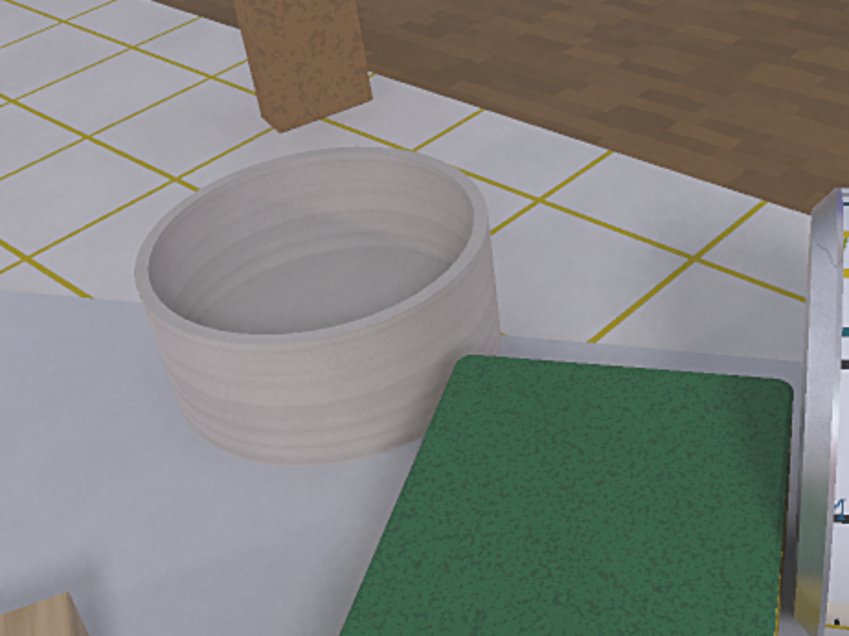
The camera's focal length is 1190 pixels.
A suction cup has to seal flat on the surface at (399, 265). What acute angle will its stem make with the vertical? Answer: around 0 deg
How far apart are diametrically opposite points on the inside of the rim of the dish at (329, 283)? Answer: around 8.5 cm
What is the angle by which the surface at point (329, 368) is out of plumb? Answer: around 1 deg
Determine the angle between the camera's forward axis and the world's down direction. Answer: around 54 deg
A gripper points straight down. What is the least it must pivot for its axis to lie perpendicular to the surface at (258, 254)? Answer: around 89 deg
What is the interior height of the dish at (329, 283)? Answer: around 3.3 cm
